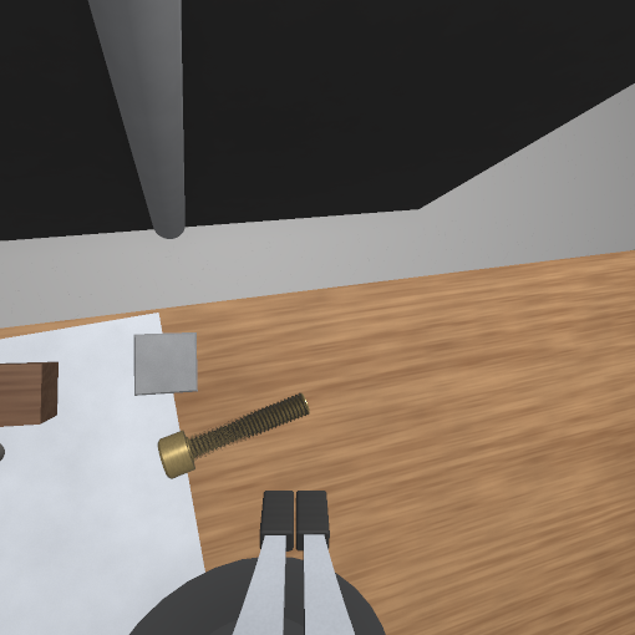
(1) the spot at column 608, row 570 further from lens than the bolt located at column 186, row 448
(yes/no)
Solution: Yes
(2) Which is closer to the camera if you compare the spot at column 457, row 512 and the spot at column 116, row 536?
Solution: spot at column 116, row 536
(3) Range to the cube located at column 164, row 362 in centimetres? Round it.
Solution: 31
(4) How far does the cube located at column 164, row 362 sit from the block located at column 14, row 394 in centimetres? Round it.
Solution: 10
